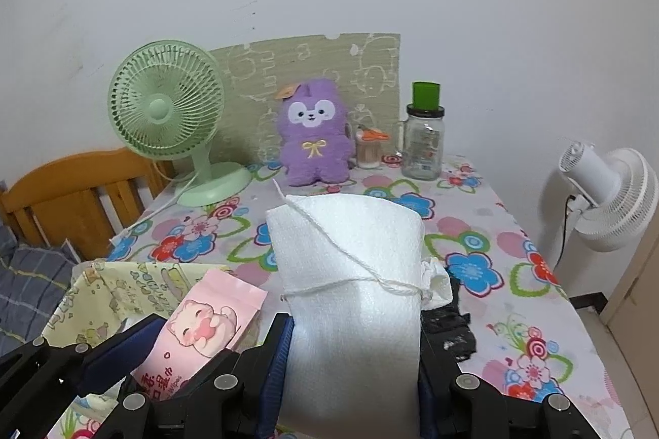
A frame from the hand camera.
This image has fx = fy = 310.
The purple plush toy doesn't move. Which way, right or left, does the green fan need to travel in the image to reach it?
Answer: Right.
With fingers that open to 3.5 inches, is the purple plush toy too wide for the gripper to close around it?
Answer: Yes.
